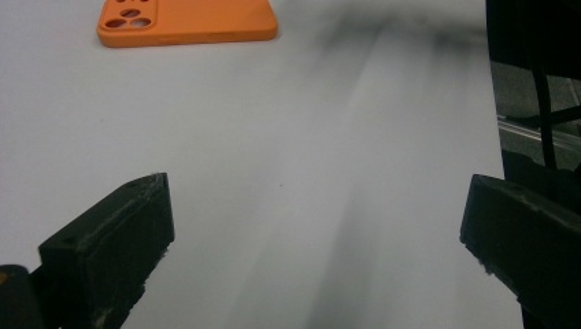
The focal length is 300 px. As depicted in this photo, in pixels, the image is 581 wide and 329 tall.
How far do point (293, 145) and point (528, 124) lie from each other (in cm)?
145.0

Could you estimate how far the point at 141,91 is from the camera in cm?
21.4

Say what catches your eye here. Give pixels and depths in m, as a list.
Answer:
- case (188, 21): 0.260 m

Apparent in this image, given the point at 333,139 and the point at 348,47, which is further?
the point at 348,47

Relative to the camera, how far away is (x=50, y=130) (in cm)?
18.4

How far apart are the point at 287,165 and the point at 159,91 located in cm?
11.2

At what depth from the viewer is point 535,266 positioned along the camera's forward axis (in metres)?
0.068

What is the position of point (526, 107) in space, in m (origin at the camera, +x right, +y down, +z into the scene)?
(1.052, -0.254, 1.313)

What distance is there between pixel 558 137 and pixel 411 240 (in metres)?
1.486

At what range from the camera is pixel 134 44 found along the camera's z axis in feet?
0.800

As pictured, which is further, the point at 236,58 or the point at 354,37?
the point at 354,37

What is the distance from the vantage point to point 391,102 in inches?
9.18

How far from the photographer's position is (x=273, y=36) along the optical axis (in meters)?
0.271

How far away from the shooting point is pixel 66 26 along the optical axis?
0.256 meters

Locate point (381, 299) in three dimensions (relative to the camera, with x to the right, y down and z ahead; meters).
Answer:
(0.043, 0.064, 0.140)

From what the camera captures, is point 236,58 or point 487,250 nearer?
point 487,250

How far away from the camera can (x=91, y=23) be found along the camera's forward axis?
26.3 centimetres

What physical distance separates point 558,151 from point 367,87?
135.6cm
